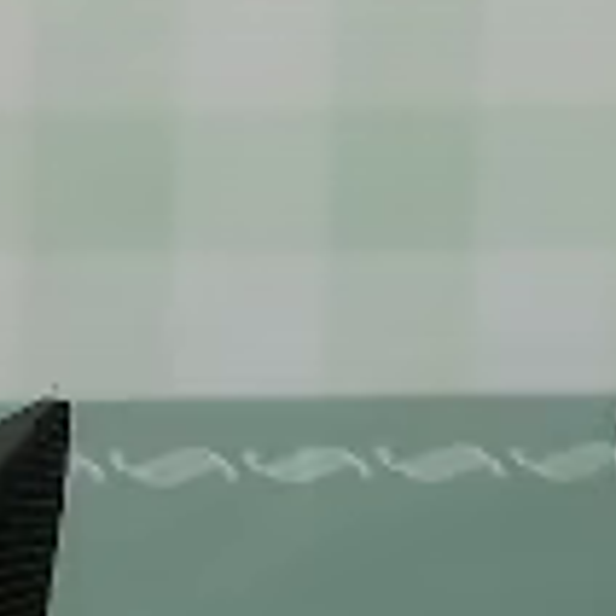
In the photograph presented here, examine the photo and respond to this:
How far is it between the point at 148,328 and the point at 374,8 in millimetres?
102

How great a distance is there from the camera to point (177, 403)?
369 mm

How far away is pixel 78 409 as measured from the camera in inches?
14.57

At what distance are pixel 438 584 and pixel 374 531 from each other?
0.071ft

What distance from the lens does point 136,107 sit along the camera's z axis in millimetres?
365

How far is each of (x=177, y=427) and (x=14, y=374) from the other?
4.5 cm

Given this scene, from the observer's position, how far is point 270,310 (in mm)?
367

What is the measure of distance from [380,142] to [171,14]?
2.52 inches

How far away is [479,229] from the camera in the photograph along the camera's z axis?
0.362m

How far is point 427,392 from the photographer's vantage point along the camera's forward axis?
366 mm

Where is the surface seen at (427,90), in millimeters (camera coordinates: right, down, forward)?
(31, -57, 360)

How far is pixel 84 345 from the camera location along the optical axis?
1.212ft

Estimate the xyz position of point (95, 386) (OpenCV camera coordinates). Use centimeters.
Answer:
(-5.5, 2.0, 37.0)

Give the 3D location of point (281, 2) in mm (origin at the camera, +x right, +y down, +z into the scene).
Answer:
(-7, -79, 361)

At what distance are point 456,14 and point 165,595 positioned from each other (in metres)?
0.170

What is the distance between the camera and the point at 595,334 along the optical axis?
0.362 metres

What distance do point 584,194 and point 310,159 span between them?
0.235ft

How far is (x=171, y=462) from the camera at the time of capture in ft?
1.213
